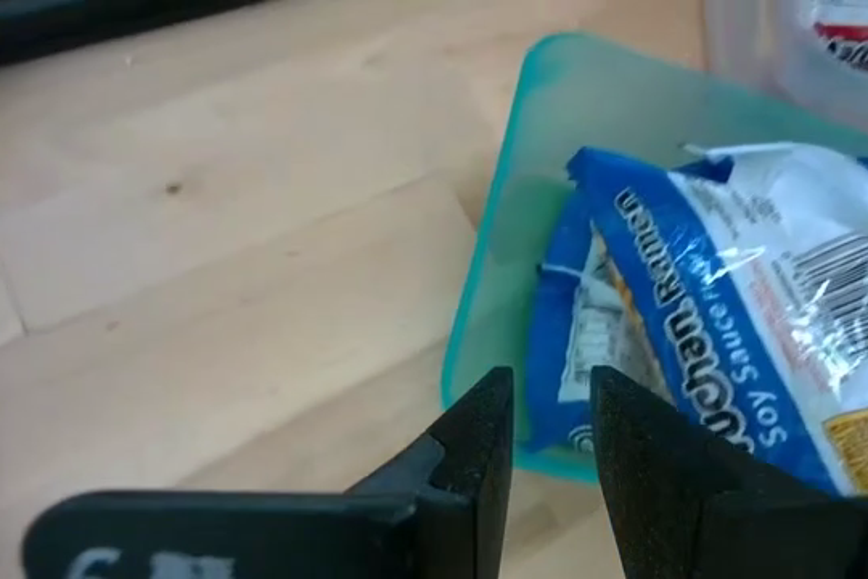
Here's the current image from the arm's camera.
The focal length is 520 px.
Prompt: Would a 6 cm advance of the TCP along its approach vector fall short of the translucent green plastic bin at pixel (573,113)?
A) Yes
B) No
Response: A)

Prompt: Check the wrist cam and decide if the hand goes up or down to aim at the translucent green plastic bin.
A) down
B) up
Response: B)

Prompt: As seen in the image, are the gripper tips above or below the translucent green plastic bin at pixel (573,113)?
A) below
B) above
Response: A)

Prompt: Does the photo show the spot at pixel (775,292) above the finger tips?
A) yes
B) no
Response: A)

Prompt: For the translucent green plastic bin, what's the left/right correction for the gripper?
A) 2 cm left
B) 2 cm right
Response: B)

